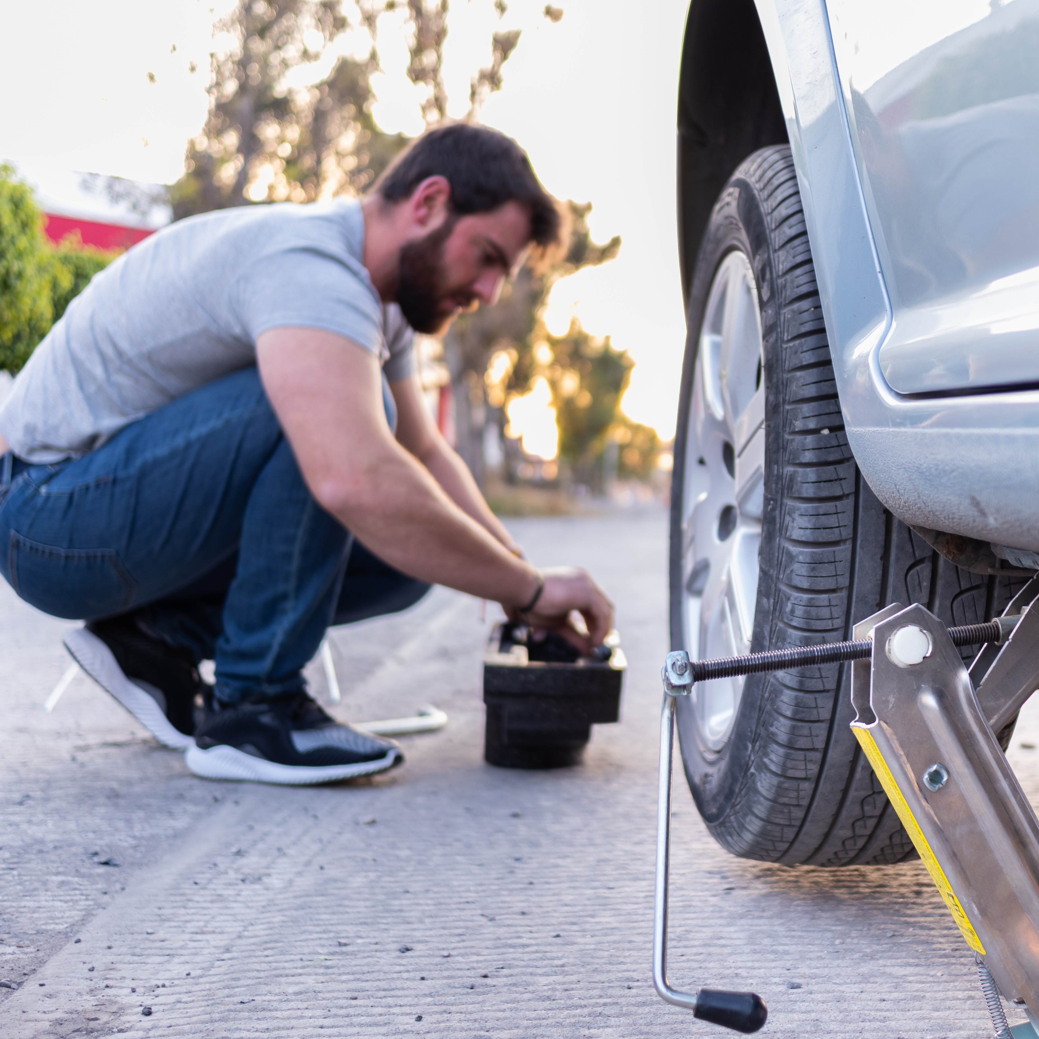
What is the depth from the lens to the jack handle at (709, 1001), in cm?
82.9
